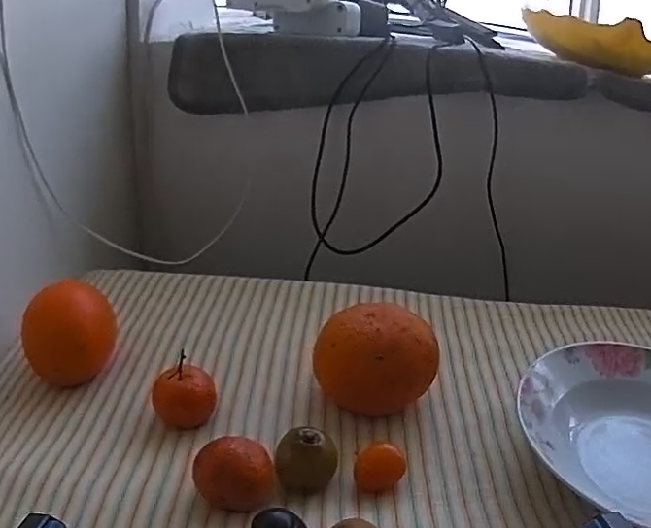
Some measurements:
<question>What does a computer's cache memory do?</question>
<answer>It keeps frequently used data close to the processor so it can be reached quickly.</answer>
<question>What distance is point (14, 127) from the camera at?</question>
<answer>Point (14, 127) sits about 391 mm away.</answer>
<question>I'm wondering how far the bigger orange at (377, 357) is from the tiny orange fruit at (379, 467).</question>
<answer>My estimate is 65 mm.</answer>
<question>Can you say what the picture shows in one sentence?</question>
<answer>Several round fruits, mostly orange, sit on a striped surface next to a white dish with pink flowers, while cables hang down the wall behind them.</answer>
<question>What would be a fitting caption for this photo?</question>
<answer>Assorted fruit and a floral dish rest on a striped cloth beneath a windowsill.</answer>
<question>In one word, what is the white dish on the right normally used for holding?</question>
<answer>Food</answer>
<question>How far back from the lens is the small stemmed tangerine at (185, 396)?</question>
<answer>It's roughly 323 mm from the lens.</answer>
